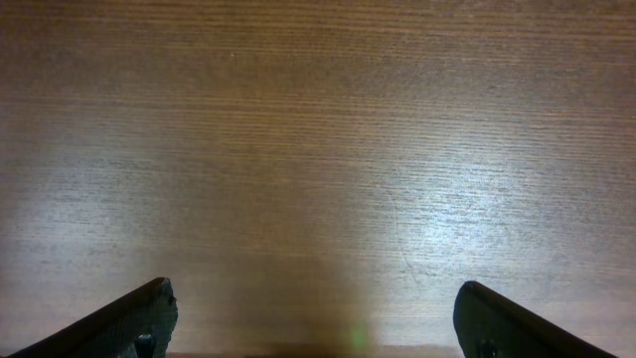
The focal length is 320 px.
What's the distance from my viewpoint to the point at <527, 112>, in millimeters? 187
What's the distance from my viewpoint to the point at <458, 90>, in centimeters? 18.2
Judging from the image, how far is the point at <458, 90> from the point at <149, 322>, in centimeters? 18.1
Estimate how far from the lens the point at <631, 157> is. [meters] 0.199
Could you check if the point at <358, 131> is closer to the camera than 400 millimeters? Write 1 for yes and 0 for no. 1
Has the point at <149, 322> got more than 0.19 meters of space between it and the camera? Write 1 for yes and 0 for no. 0
